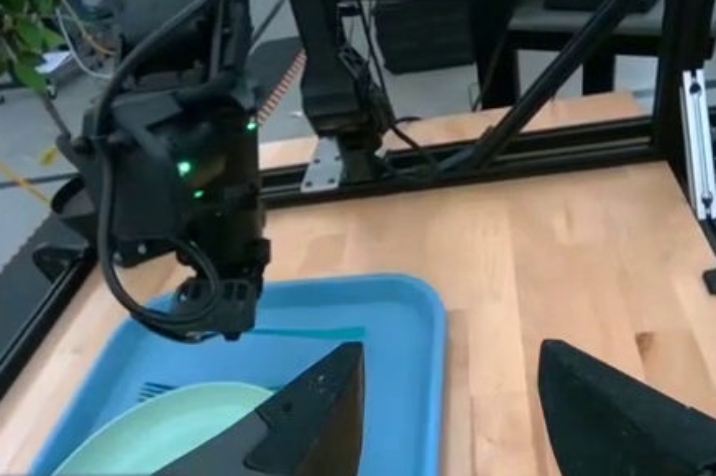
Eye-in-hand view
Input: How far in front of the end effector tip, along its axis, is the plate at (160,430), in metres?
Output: Roughly 0.286 m
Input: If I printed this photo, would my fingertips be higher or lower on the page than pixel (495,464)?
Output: Higher
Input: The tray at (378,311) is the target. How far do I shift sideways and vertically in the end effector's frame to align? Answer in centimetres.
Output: Left by 3.6 cm, down by 15.5 cm
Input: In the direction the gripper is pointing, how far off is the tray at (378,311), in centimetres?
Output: Roughly 38.8 cm
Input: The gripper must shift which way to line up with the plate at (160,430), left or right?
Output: Left
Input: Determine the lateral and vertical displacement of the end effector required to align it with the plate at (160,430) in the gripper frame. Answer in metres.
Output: Left by 0.221 m, down by 0.224 m
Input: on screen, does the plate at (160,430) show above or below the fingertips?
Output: Below
